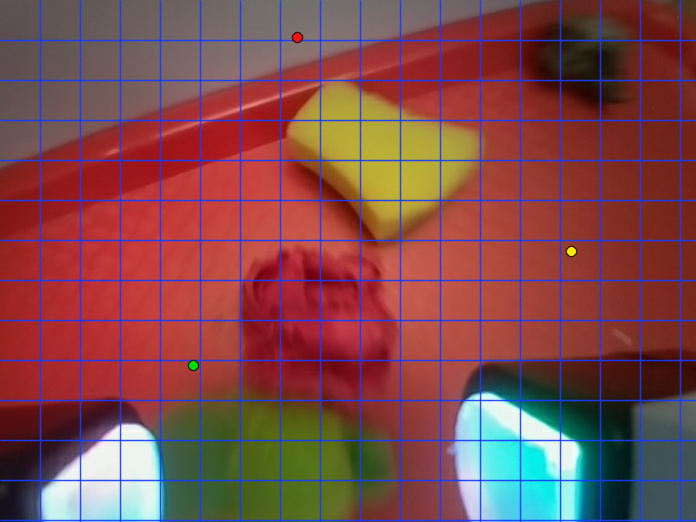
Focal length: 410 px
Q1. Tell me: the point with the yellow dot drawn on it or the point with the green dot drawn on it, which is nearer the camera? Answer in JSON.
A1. {"answer": "point with the green dot drawn on it"}

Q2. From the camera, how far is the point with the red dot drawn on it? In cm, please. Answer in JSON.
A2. {"answer_cm": 14.3}

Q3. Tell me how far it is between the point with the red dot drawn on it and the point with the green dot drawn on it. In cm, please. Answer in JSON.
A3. {"answer_cm": 11.8}

